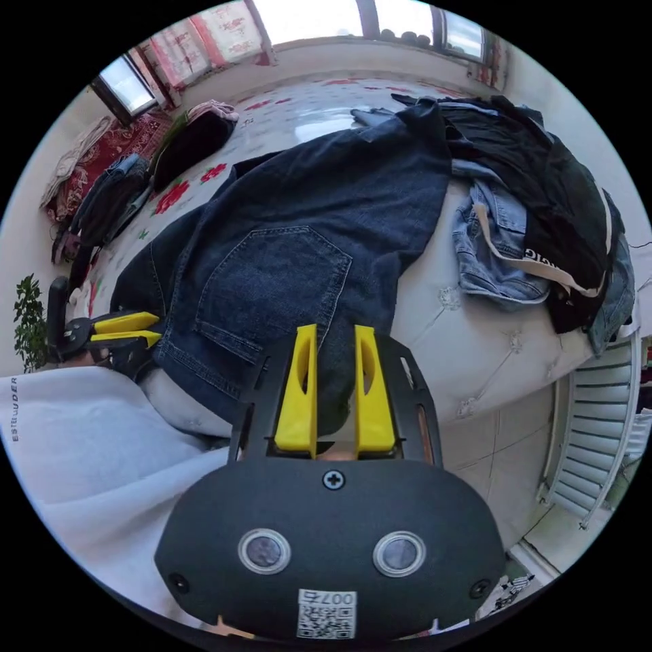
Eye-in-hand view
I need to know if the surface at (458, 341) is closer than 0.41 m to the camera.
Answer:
yes
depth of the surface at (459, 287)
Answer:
0.232 m
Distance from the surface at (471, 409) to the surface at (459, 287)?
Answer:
0.174 m
